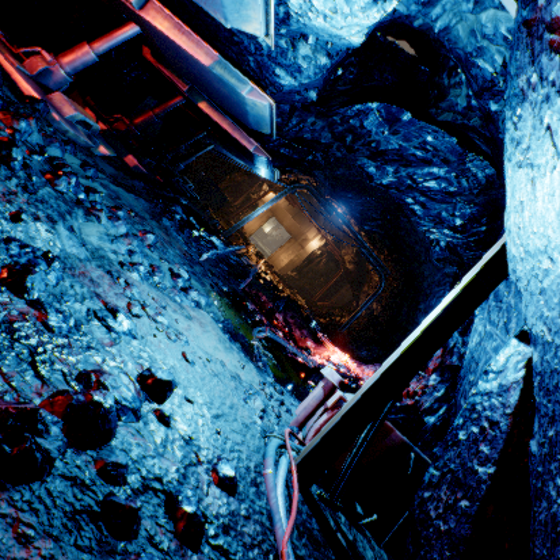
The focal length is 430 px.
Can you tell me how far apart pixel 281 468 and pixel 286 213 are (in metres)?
25.1

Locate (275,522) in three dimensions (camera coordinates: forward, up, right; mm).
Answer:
(2518, -1376, -10)

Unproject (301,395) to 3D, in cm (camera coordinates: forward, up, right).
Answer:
(633, -166, 34)

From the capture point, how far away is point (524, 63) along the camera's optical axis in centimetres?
236

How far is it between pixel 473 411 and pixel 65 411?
112 inches

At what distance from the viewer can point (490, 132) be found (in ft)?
19.2

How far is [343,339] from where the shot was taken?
14.8m

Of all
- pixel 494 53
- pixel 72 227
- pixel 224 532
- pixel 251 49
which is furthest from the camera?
pixel 251 49

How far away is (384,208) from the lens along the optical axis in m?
13.1

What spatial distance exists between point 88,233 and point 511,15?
3.83m

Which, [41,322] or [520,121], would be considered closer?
[41,322]

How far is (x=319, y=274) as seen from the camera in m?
27.1

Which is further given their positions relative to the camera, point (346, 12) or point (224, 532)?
point (346, 12)

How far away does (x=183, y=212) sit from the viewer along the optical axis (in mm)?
10774

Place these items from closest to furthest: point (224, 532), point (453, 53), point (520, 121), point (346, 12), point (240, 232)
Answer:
point (224, 532) → point (520, 121) → point (346, 12) → point (453, 53) → point (240, 232)

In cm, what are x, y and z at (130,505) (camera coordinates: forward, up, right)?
(163, -80, -52)

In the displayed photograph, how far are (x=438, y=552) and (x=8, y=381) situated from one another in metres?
3.01

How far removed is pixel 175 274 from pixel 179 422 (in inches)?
113

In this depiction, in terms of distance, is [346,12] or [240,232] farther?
[240,232]

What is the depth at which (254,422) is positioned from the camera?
11.6 feet

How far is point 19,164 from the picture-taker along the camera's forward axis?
122 inches

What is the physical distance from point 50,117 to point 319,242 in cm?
2276

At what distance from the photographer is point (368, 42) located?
7.17 meters
